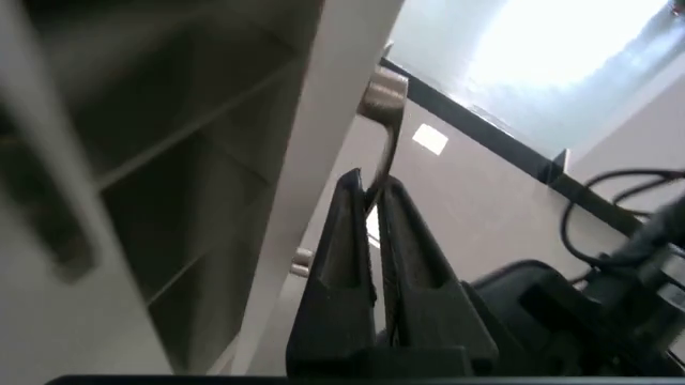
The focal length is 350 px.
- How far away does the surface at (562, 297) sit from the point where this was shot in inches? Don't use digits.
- Nine inches
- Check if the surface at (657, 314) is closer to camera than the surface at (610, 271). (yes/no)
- Yes
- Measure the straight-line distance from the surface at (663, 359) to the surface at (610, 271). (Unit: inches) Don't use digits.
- Two inches
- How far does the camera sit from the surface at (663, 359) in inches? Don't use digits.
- Eight inches
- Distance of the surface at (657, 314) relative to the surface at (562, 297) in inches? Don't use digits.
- Two inches
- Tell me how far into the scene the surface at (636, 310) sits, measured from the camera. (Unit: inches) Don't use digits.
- Eight inches
